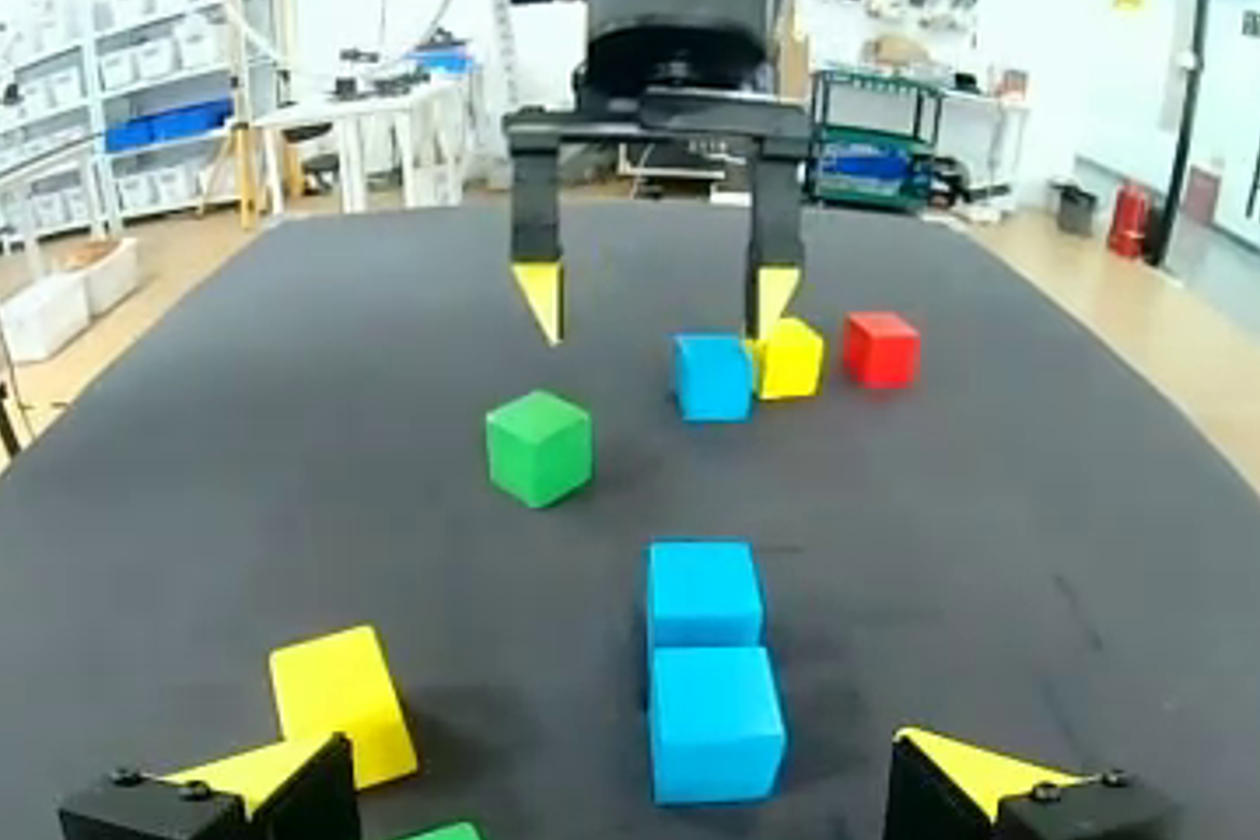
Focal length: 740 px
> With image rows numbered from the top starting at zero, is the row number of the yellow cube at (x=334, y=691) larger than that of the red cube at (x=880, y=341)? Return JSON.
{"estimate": "yes"}
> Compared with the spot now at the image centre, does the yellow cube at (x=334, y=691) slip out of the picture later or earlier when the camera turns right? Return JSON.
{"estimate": "earlier"}
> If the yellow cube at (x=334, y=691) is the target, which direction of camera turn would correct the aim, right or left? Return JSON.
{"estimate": "left"}
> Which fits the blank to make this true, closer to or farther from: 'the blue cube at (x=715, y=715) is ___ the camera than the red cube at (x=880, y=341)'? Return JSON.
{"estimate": "closer to"}
